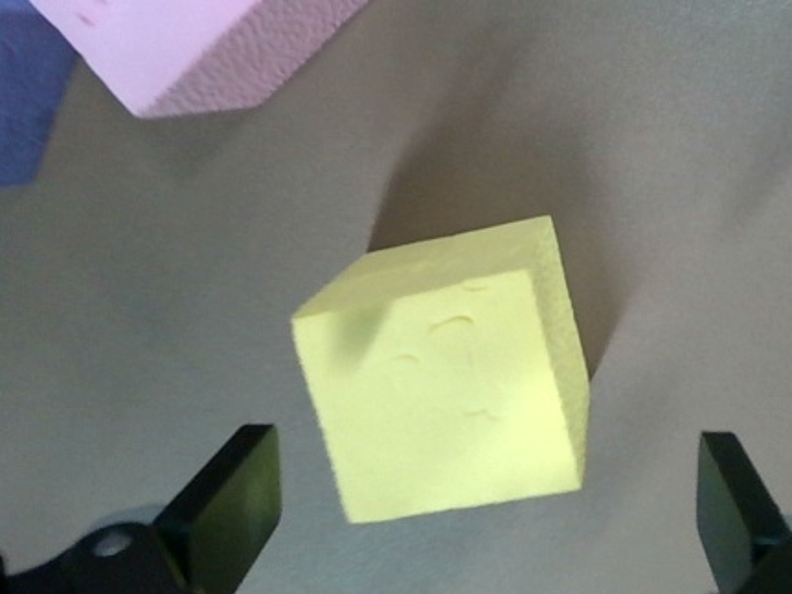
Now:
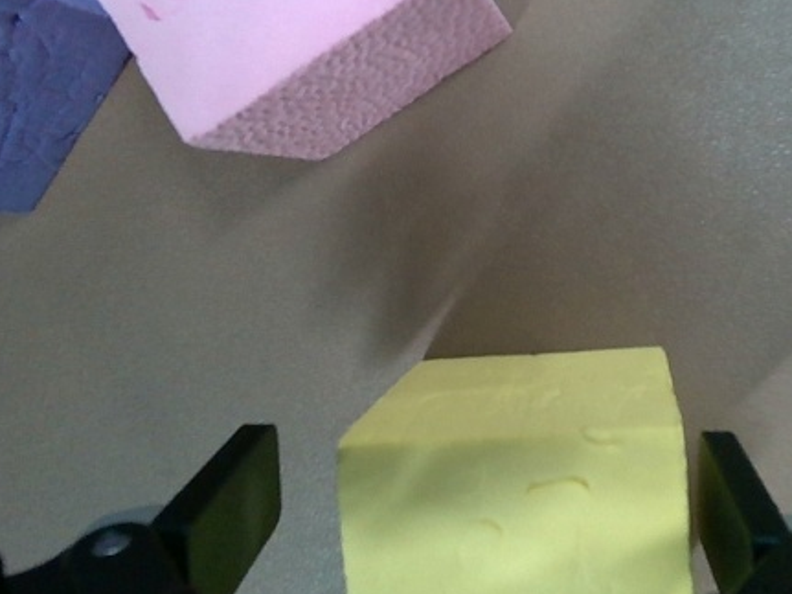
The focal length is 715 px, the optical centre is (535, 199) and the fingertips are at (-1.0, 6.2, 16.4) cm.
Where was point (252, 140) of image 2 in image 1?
[190, 104]
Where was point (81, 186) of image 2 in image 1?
[67, 155]
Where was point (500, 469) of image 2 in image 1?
[409, 319]
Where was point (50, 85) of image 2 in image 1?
[22, 78]
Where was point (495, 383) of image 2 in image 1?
[414, 261]
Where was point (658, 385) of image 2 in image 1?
[530, 244]
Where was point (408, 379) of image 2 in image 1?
[352, 269]
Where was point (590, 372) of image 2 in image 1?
[487, 242]
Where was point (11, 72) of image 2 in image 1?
out of view
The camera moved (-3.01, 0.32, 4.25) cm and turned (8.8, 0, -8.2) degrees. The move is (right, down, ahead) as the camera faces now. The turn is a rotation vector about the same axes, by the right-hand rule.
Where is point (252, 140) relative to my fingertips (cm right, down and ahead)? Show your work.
In image 1: (190, 104)
Lens distortion: small
Without the rotation = (190, 104) rotated by (-8.8, 0, 8.2) degrees = (204, 167)
Parallax in x = 204 - 252 = -48 px
Pixels from centre = 204 - 535 = -331 px
Depth = (focal length * move right - pixels from centre * move ahead) / parallax = (715 * (-3.01) - (-331) * 4.25) / (-48) = (-2152.15 - (-1406.75)) / (-48) = -745.4 / (-48) = 15.5 cm
Right of the camera = (x - centre x) * depth / focal length = (252 - 535) * 15.5 / 715 = -6.1 cm
Down from the camera = (y - centre y) * depth / focal length = (140 - 199) * 15.5 / 715 = -1.3 cm
Offset = (right, down, depth) - fingertips = (-6.1, -1.3, 15.5) - (-1.0, 6.2, 16.4) = (-5.1, -7.5, -0.9) cm
Between the fingers? no
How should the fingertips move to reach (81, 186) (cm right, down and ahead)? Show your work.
In image 1: (67, 155)
Lens distortion: small, but the point shifts too little to triangulate reliably
Estimated depth: about 19.6 cm
Right of the camera: about -12.6 cm
Down from the camera: about -0.3 cm
Offset = (right, down, depth) - fingertips = (-12.6, -0.3, 19.6) - (-1.0, 6.2, 16.4) = (-11.6, -6.5, 3.2) cm
Between the fingers? no
